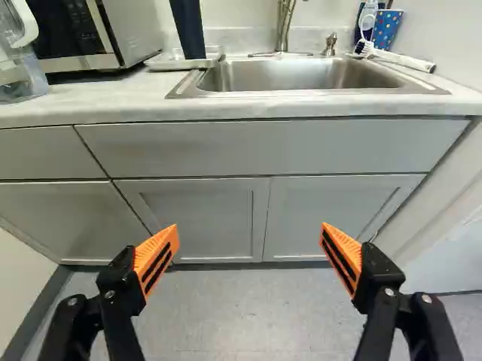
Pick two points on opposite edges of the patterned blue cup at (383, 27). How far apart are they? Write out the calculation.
Real span ≈ 9.0 cm
Opposite edges: (374, 25), (398, 31)
Apparent span = √((398 − 374)² + (31 − 25)²) = 25 px
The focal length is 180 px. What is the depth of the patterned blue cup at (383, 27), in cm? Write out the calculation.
Distance from the camera = focal length × real span ÷ apparent span = 180 × 9.0 ÷ 25 = 64.8 cm
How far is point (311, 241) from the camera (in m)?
0.792
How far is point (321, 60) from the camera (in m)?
0.692
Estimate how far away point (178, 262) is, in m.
0.901
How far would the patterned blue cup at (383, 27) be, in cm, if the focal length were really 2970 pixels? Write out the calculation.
Distance from the camera = focal length × real span ÷ apparent span = 2970 × 9.0 ÷ 25 = 1069.2 cm
